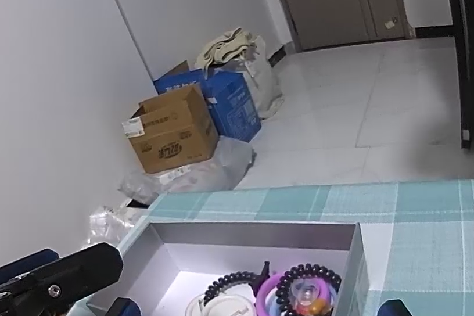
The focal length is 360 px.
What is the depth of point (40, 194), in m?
0.95
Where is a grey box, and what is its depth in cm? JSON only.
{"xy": [171, 261], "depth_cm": 32.5}
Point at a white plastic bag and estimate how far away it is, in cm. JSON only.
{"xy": [214, 175], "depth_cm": 116.8}
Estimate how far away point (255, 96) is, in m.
1.55
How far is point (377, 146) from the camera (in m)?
1.19
